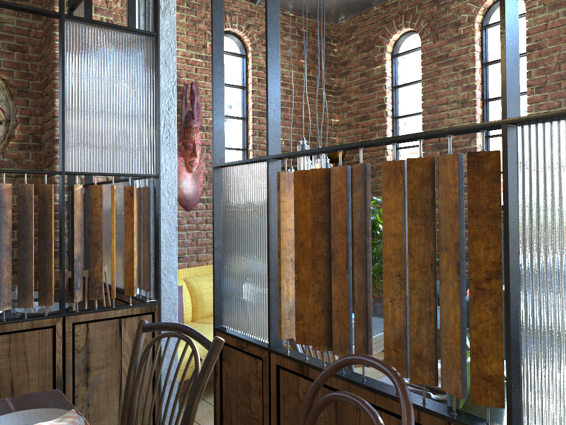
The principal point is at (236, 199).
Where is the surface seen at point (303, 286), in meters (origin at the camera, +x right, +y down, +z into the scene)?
(0.19, 0.25, 1.40)

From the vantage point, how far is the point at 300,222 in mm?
1401

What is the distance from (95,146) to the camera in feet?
6.99

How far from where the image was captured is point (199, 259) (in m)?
4.42

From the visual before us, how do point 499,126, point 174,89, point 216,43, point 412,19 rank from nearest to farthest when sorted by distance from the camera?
1. point 499,126
2. point 216,43
3. point 174,89
4. point 412,19

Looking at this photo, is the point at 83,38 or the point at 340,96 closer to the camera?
the point at 83,38

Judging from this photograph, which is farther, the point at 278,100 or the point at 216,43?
the point at 216,43

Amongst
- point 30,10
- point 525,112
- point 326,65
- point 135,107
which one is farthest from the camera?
point 326,65

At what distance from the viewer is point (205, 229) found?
14.6 ft

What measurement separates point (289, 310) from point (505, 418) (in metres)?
0.61

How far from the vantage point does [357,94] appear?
516cm

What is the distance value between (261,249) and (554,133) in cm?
92

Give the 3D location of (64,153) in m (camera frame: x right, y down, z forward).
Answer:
(-0.72, -0.20, 2.04)

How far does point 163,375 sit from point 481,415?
181cm

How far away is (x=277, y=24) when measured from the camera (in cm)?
154

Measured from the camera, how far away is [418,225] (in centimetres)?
108

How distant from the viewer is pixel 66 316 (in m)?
2.03

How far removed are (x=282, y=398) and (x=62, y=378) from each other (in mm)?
1033

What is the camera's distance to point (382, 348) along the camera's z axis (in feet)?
9.79

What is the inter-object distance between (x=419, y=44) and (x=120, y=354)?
4.04m

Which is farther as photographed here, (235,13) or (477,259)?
(235,13)

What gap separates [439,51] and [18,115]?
3.59 metres

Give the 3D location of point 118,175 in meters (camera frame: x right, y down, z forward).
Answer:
(-0.53, -0.11, 2.17)
